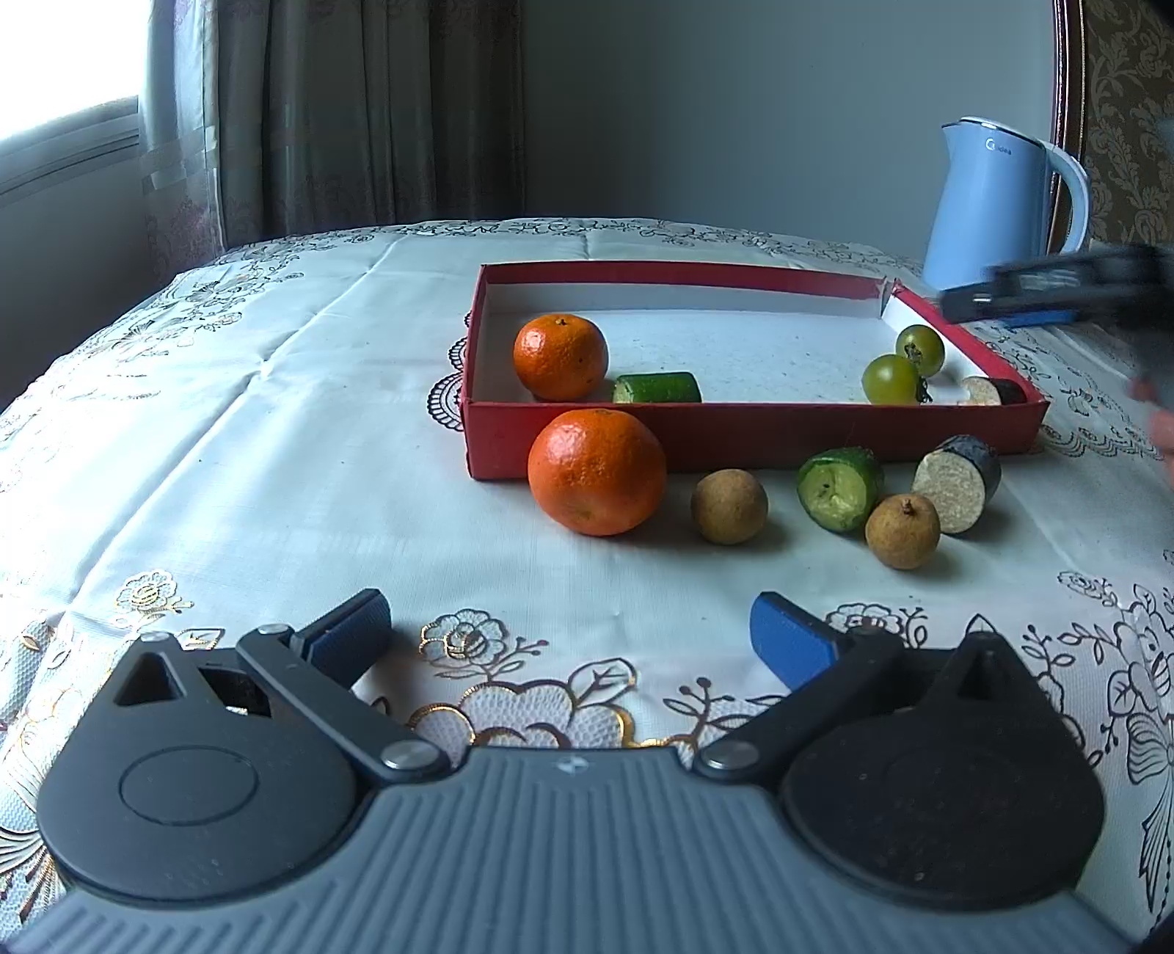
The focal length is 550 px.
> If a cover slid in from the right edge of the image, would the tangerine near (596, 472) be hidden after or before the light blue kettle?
After.
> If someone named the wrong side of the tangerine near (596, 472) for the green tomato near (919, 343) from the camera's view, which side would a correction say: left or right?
Right.
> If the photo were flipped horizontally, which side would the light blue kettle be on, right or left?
Left.
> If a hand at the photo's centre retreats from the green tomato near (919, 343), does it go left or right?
Left.
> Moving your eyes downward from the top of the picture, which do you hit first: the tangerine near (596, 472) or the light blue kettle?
The light blue kettle.
